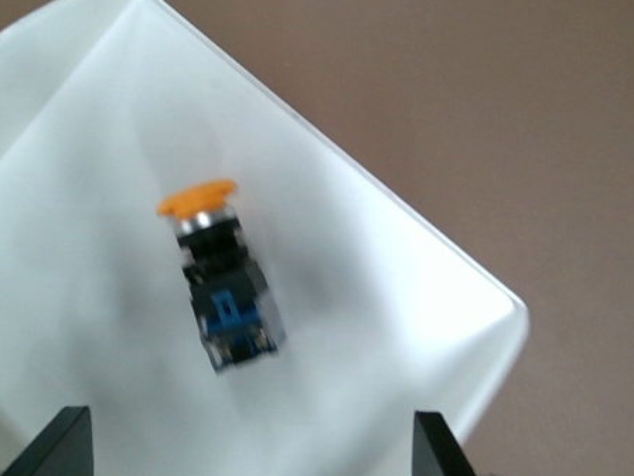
Operator: Say the depth of the drawer floor seen at (36, 237).
Robot: 11.1 inches.
Operator: The button seen at (221, 285) from the surface at (0, 347), distance?
Robot: 5.5 inches.
Operator: Judging by depth only, is the surface at (565, 186) nearer to the viewer than the button seen at (221, 285)?
Robot: No.
Operator: In three-dimensional space, how far apart are the surface at (402, 458) and the drawer floor seen at (36, 237)?
Robot: 8.4 inches.
